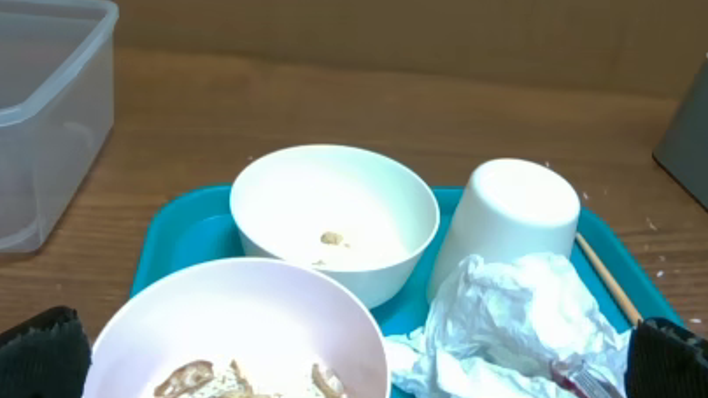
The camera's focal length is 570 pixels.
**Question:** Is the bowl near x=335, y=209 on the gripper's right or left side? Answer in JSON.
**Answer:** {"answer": "left"}

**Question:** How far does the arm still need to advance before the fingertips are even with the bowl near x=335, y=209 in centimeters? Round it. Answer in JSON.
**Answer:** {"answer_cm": 24}

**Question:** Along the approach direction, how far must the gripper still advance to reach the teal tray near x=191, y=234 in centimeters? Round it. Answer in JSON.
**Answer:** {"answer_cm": 22}

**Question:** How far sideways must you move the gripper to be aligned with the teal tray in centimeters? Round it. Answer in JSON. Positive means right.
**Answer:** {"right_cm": -10}

